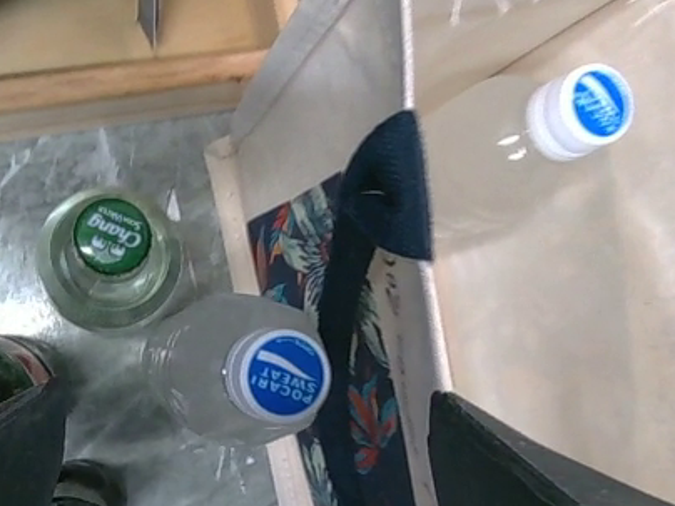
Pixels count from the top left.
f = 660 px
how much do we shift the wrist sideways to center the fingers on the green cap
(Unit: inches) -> 2.0 in left
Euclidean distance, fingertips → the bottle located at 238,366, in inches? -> 2.1 in
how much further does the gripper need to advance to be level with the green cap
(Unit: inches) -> 3.5 in
